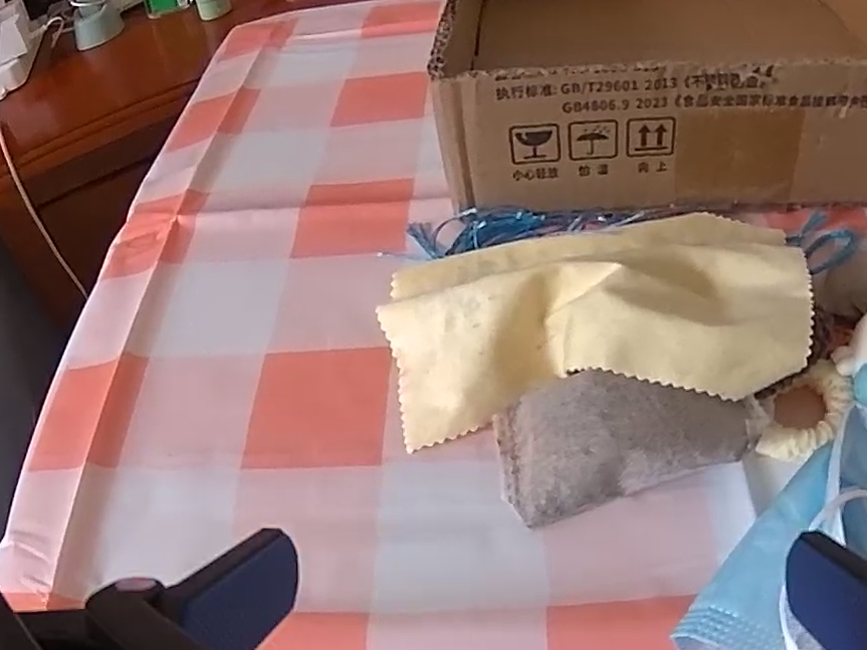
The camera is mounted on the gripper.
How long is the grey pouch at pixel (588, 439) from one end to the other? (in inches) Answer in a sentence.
It's about 3.0 inches long.
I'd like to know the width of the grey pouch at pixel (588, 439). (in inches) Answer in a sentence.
I'd say 1.6 inches.
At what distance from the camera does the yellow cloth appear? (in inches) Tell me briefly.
Maybe 10.3 inches.
